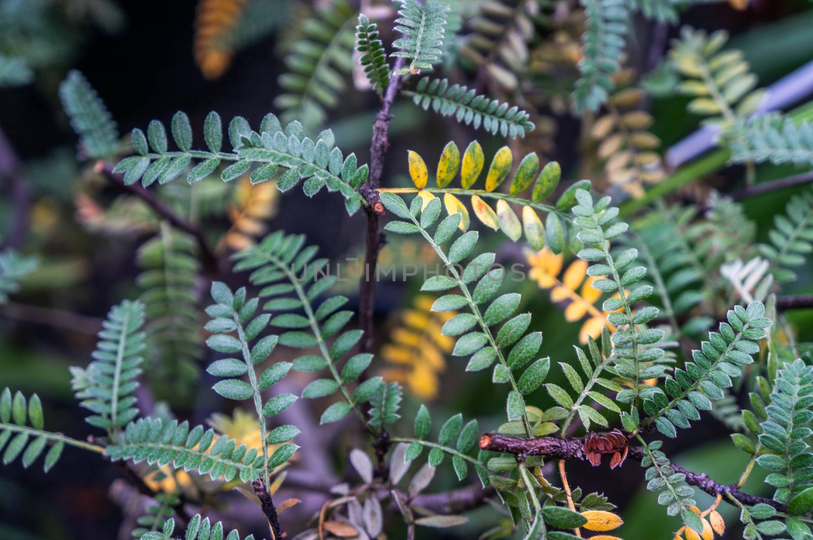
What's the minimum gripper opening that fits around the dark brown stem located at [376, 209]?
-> 0.4 cm
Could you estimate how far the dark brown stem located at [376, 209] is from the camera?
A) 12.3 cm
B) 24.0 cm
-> A)
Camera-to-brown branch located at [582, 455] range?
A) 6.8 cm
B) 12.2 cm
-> B)
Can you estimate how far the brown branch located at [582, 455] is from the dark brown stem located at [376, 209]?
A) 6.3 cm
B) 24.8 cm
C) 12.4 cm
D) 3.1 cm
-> A)
